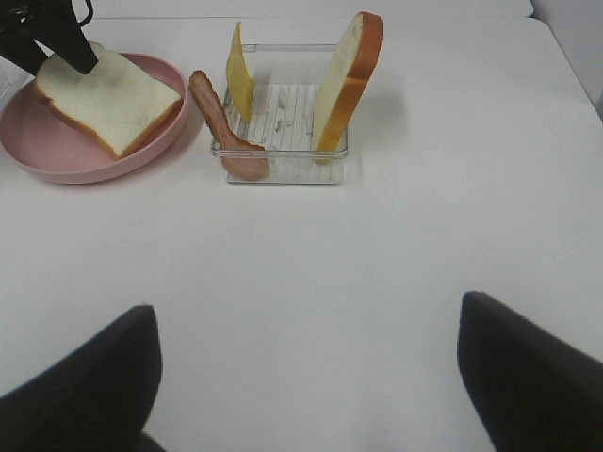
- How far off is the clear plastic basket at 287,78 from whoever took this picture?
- about 0.589 m
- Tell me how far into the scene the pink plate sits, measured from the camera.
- about 0.524 m
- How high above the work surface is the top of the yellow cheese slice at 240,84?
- about 0.068 m
